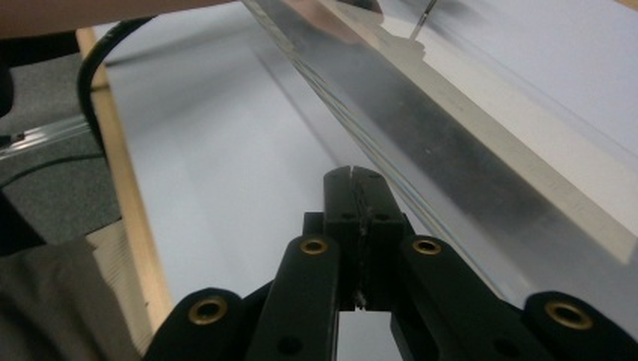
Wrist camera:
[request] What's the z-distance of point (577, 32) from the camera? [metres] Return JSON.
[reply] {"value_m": 0.322}
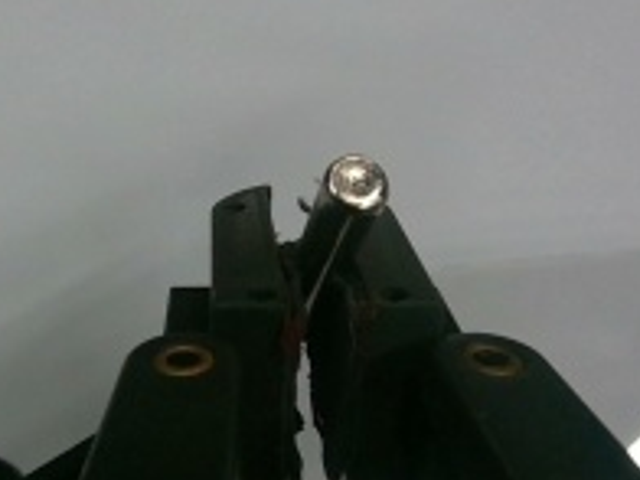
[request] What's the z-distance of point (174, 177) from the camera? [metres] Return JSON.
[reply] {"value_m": 0.181}
